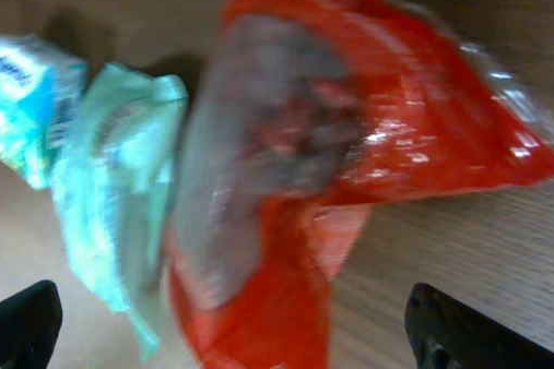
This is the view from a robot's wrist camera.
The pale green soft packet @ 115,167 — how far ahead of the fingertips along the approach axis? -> 5.2 centimeters
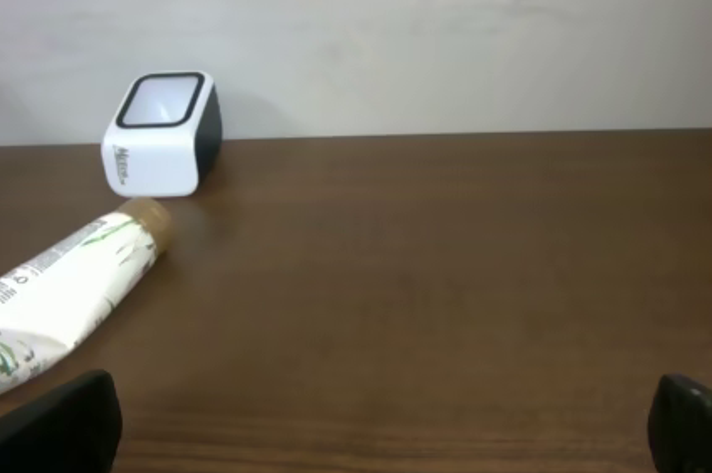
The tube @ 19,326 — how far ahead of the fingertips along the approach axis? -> 18.9 centimeters
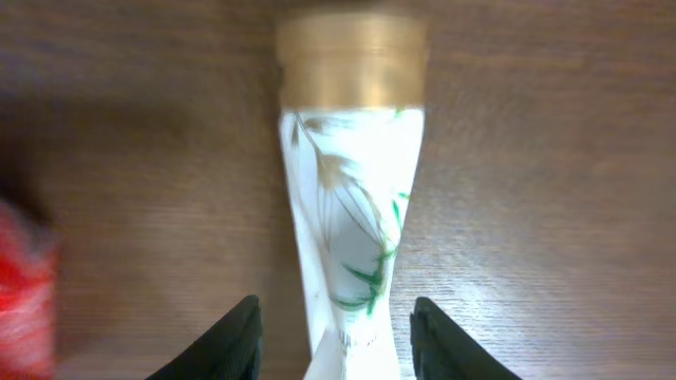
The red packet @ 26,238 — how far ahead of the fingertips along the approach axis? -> 4.3 centimeters
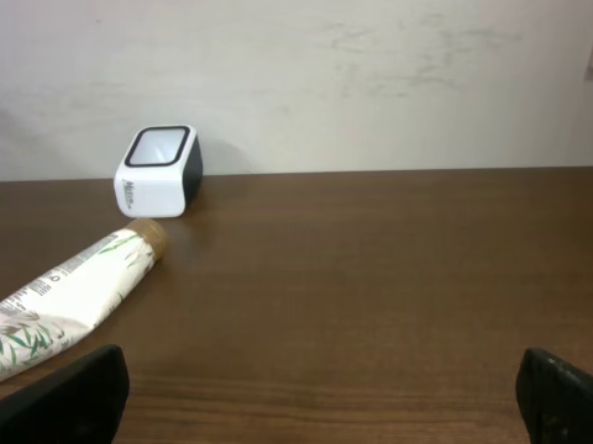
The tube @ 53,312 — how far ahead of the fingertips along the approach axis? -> 18.9 centimeters
